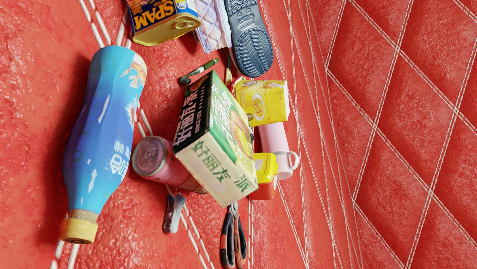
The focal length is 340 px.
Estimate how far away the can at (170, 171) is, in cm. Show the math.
Opposite edges: (134, 170), (206, 191)
Physical size across the line of sight ≈ 10.9 cm
Apparent size = √((206 − 134)² + (191 − 170)²) = 75 px
Distance from the camera = focal length × physical size ÷ apparent size = 340 × 10.9 ÷ 75 = 49.4 cm
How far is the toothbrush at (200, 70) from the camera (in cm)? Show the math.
Opposite edges: (179, 83), (218, 60)
Physical size across the line of sight ≈ 9.0 cm
Apparent size = √((218 − 179)² + (83 − 60)²) = 45 px
Distance from the camera = focal length × physical size ÷ apparent size = 340 × 9.0 ÷ 45 = 68.0 cm
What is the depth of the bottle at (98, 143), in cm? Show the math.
Opposite edges: (125, 47), (75, 244)
Physical size across the line of sight ≈ 21.8 cm
Apparent size = √((125 − 75)² + (244 − 47)²) = 203 px
Distance from the camera = focal length × physical size ÷ apparent size = 340 × 21.8 ÷ 203 = 36.5 cm
